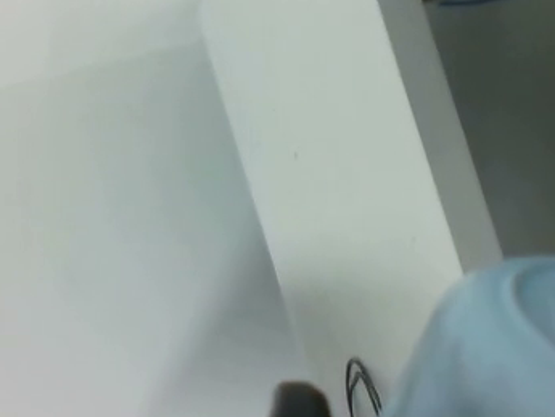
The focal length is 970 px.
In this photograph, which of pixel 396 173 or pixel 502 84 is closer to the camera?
pixel 396 173

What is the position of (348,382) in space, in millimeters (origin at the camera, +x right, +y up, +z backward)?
(72, -177, -994)

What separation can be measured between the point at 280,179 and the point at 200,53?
24.3 cm

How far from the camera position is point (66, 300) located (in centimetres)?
110.1

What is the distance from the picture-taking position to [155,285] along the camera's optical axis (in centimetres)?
113.9

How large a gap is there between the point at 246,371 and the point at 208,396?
5.6 centimetres

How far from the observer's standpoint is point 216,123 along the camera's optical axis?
1.179 meters

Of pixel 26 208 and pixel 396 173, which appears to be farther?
pixel 26 208

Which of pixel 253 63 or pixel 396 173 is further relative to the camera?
pixel 253 63

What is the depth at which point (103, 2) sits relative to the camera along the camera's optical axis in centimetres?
98.0

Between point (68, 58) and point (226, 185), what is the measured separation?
24.2cm

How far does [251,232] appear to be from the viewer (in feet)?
3.886

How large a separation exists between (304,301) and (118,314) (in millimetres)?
222

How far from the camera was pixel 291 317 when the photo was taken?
1140 mm

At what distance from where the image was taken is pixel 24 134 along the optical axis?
1102mm

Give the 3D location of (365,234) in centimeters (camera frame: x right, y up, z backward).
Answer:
(7.4, -2.1, -81.2)

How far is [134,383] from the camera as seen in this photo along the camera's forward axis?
111.3cm

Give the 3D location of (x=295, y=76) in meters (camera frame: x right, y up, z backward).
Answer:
(0.016, 0.118, -0.868)

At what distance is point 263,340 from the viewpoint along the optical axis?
3.836 ft

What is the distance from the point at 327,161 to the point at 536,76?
31.3 centimetres

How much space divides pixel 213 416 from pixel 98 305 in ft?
0.609
